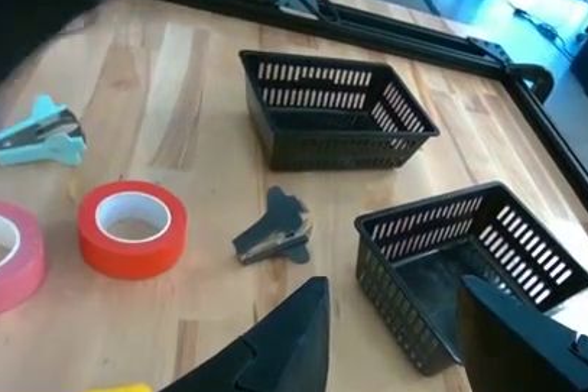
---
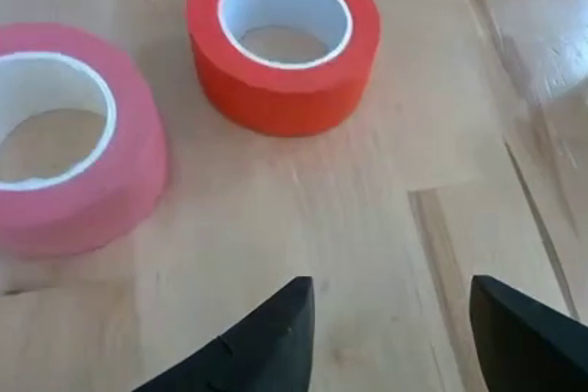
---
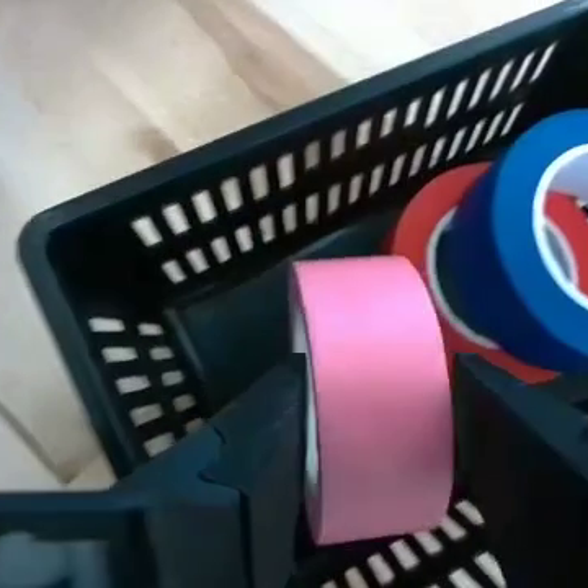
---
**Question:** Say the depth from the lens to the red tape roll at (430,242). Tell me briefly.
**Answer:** Approximately 13.9 centimeters.

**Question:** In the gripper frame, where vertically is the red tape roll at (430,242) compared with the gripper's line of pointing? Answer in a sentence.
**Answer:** It's 1.9 centimeters up.

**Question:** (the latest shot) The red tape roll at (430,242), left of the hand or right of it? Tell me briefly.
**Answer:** Right.

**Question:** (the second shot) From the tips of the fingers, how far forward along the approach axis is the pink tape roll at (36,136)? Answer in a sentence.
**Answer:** That'd be 4.8 centimeters.

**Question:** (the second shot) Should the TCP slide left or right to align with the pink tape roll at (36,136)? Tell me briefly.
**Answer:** Confirmed: left.

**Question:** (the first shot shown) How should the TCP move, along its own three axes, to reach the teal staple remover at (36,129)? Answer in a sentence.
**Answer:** The move is 22.7 centimeters left, 0.4 centimeters up and 22.0 centimeters forward.

